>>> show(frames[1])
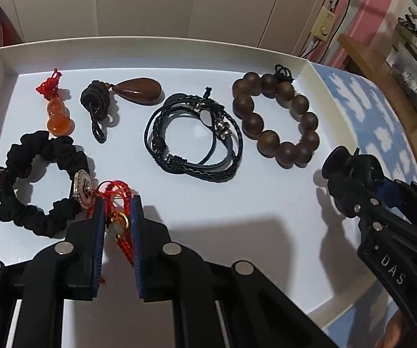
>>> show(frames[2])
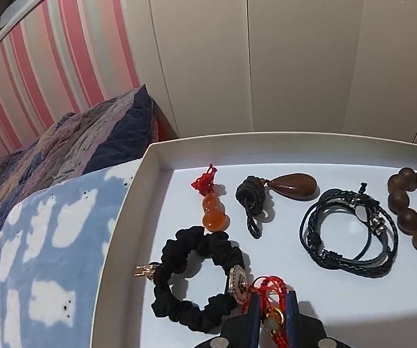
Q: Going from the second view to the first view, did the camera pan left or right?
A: right
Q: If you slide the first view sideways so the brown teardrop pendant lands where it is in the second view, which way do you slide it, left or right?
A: right
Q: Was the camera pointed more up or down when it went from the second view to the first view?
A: down
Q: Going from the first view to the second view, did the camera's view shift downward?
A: no
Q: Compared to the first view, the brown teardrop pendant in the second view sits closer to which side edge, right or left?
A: right
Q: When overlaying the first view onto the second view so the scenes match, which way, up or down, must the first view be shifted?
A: down
